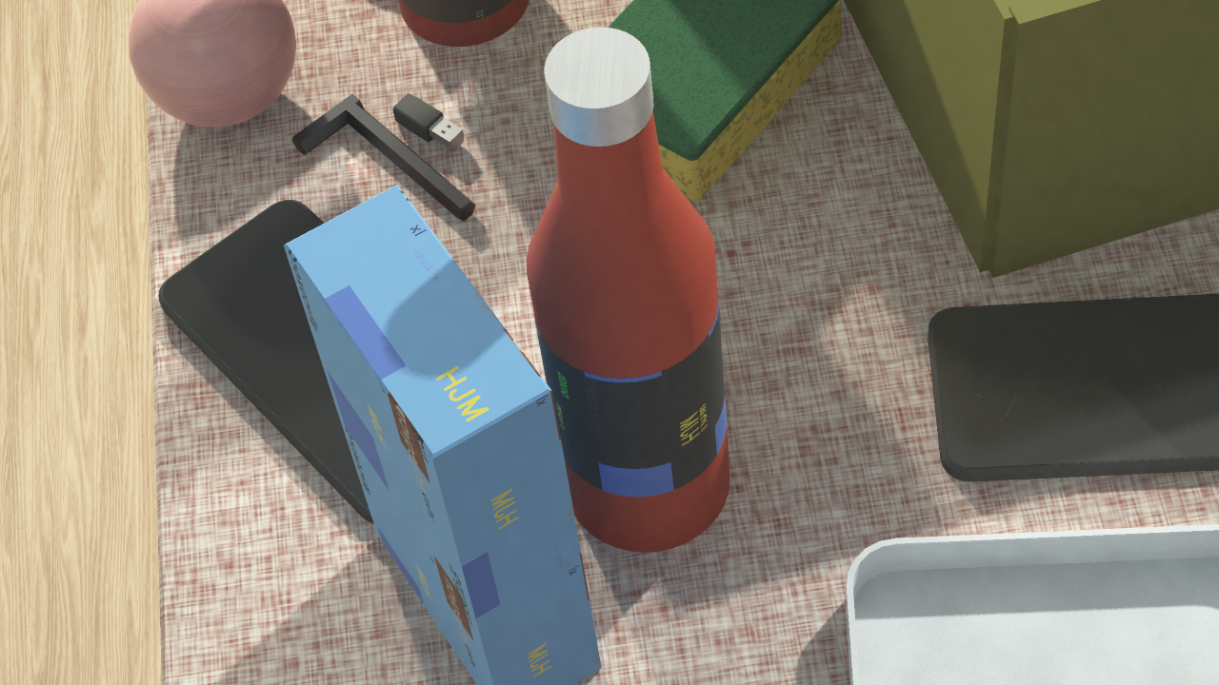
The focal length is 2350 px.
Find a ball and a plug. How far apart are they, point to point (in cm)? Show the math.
Ball: pixel (212, 57), depth: about 91.2 cm
Plug: pixel (427, 122), depth: about 94.3 cm
Gap in the image plane: about 8.4 cm
Depth gap = 94.3 - 91.2 = 3.1 cm
Distance = sqrt(gap in the image plane^2 + depth gap^2) = sqrt(8.4^2 + 3.1^2) = 9.0 cm
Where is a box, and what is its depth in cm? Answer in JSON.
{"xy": [449, 443], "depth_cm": 65.6}
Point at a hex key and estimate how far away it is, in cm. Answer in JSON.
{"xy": [389, 147], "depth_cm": 94.0}
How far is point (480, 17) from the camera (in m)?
0.964
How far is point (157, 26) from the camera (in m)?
0.915
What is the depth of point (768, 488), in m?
0.849
